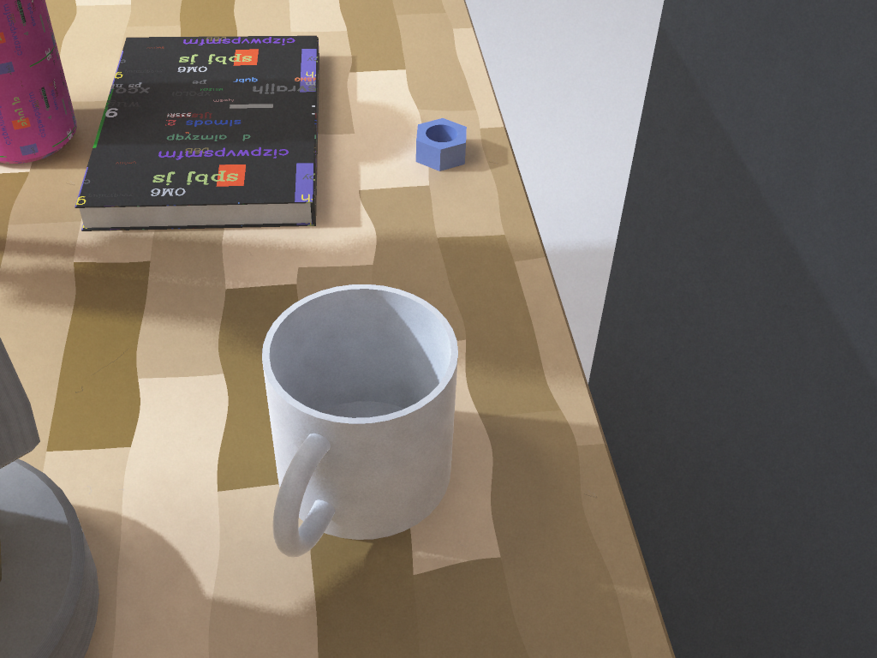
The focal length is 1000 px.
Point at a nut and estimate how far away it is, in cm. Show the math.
Location: (441, 144)
Endpoints: (416, 143), (465, 145)
Size in the image = √((465 − 416)² + (145 − 143)²) = 49 px
Physical size ≈ 3.1 cm
Distance = focal length × physical size ÷ size in the image = 1000 × 3.1 ÷ 49 = 63.3 cm
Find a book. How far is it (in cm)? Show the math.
Location: (206, 135)
Endpoints: (97, 134), (317, 132)
Size in the image = √((317 − 97)² + (134 − 132)²) = 220 px
Physical size ≈ 13.9 cm
Distance = focal length × physical size ÷ size in the image = 1000 × 13.9 ÷ 220 = 63.2 cm
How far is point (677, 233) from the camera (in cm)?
114.2
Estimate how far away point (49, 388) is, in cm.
50.3
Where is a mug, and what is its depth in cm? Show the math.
Location: (359, 377)
Endpoints: (355, 284), (371, 538)
Size in the image = √((371 − 355)² + (538 − 284)²) = 255 px
Physical size ≈ 11.3 cm
Distance = focal length × physical size ÷ size in the image = 1000 × 11.3 ÷ 255 = 44.3 cm
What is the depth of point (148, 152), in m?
0.621
